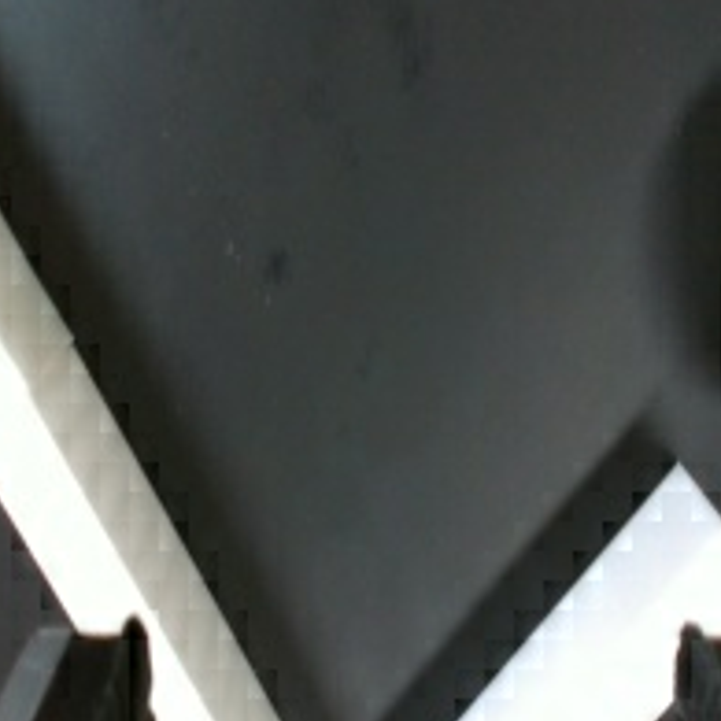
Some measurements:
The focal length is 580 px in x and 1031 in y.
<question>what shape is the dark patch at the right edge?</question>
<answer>rounded, with a curved edge</answer>
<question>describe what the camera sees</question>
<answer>A close, blurry view of a dark grey surface with bright white straight-edged pieces at the lower left and lower right, and dark gripper tips at the bottom corners.</answer>
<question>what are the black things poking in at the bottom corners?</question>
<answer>They look like the tips of the gripper's fingers.</answer>
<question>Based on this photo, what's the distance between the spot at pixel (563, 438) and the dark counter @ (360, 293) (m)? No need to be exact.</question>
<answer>0.08m</answer>
